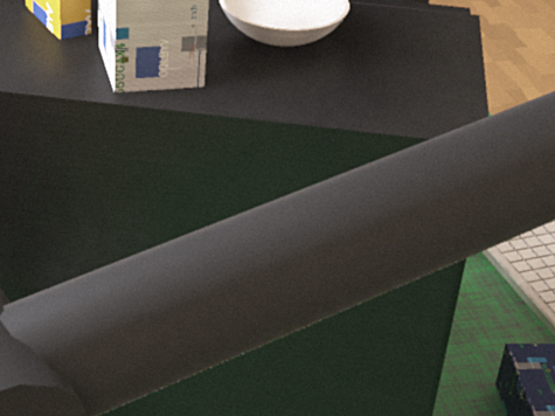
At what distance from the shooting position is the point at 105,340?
43.3 centimetres

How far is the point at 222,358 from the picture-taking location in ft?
1.51

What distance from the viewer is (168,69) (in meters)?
0.90

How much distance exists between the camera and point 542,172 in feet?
1.64

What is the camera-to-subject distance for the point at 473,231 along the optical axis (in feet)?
1.61

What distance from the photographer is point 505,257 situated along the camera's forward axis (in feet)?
4.71

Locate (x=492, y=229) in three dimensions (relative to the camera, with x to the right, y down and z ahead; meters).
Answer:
(0.084, 0.009, 0.495)

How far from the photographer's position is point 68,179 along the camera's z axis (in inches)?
36.39

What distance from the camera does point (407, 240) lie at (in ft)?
1.56

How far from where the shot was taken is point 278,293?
45.7 centimetres

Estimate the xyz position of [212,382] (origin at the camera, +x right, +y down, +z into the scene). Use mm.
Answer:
(-54, 144, 1025)

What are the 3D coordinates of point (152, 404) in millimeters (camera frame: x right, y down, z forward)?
(-105, 166, 1045)
